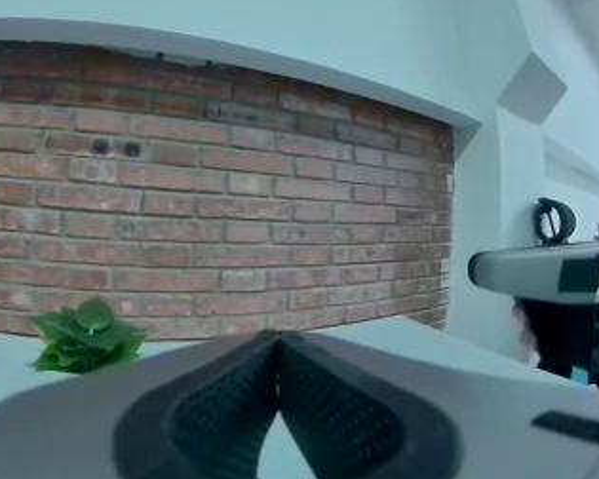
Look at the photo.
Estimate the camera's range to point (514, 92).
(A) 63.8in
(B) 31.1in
(B)
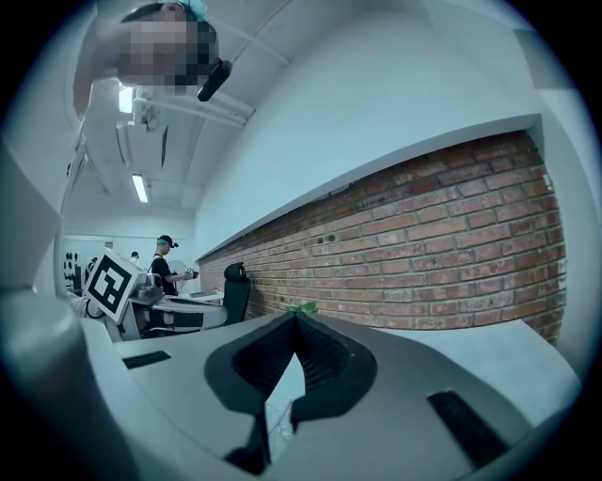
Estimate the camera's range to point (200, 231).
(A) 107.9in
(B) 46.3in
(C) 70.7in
(A)
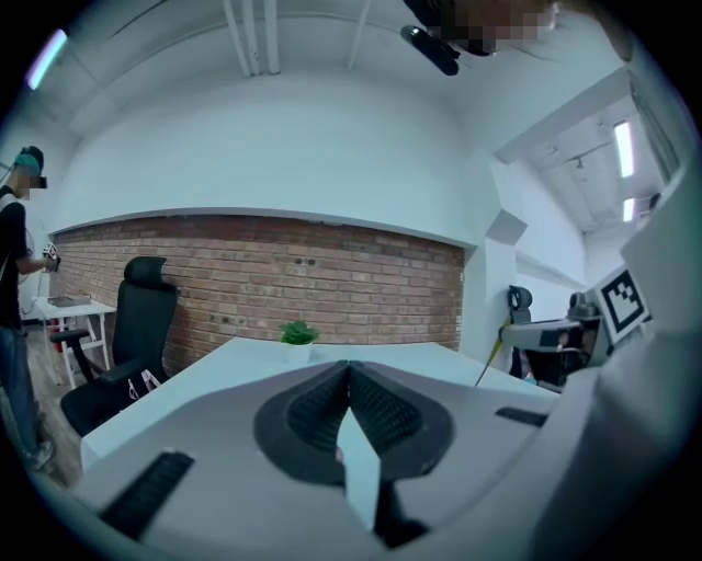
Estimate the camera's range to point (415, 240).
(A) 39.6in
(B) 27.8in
(A)
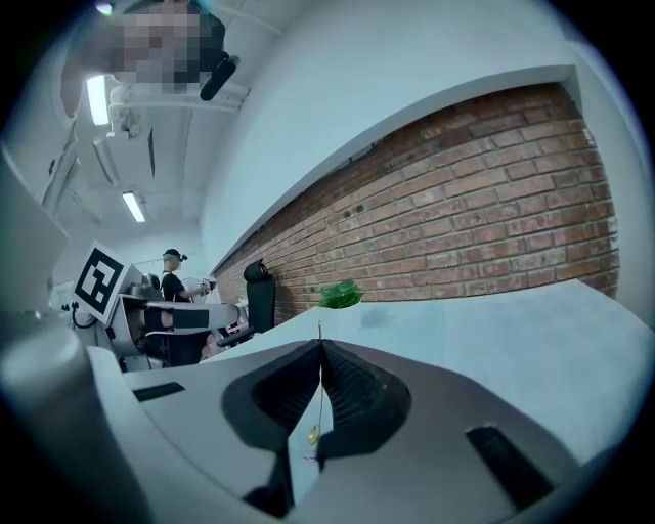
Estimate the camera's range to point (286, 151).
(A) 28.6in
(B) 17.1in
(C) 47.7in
(A)
